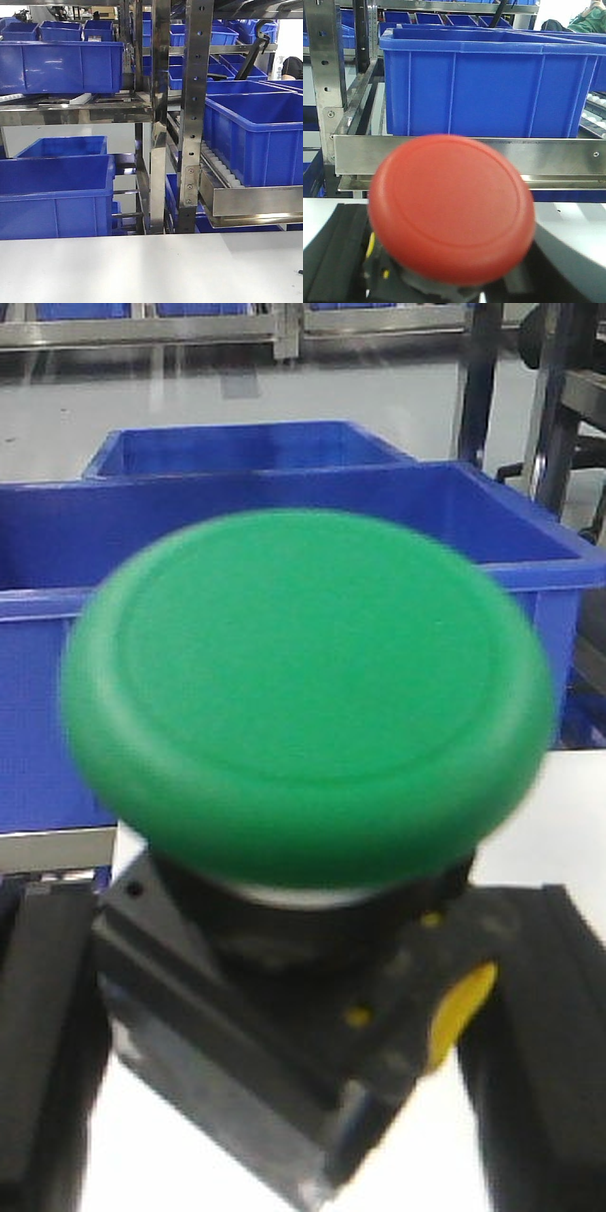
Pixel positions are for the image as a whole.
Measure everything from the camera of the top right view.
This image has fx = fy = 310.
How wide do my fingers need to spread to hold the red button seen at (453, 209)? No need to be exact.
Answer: approx. 4cm
